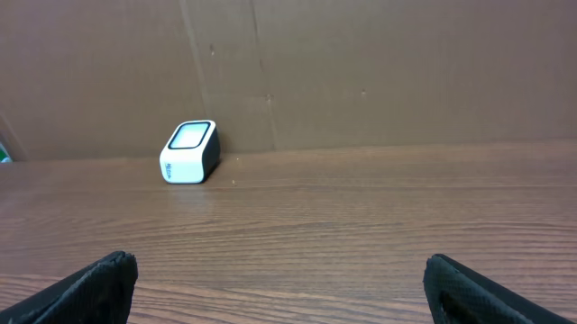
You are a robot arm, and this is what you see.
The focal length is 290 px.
Need depth of the spot at column 84, row 205 from the camera.
A: 542 mm B: 278 mm

A

Of the two, the spot at column 373, row 229 and the cardboard wall at pixel column 361, row 73, which is closest to the camera?
A: the spot at column 373, row 229 B: the cardboard wall at pixel column 361, row 73

A

Figure out the depth difference between the spot at column 353, row 183 and the closer spot at column 230, row 287
A: 80 mm B: 56 mm C: 117 mm D: 169 mm

D

Checking: how far is the spot at column 319, row 194 from my camera right now?
A: 1034 mm B: 2245 mm C: 476 mm

C

What depth does the camera see the spot at column 118, row 192 at?
A: 574 mm B: 346 mm

A

